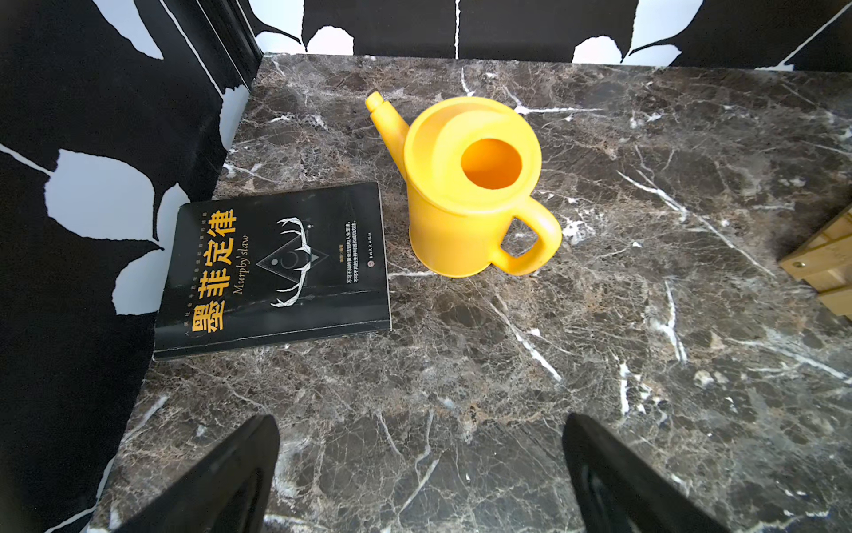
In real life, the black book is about 206 mm long.
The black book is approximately 145 mm in width.
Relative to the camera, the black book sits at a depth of 285 mm.
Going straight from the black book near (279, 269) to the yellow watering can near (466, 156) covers 198 mm.
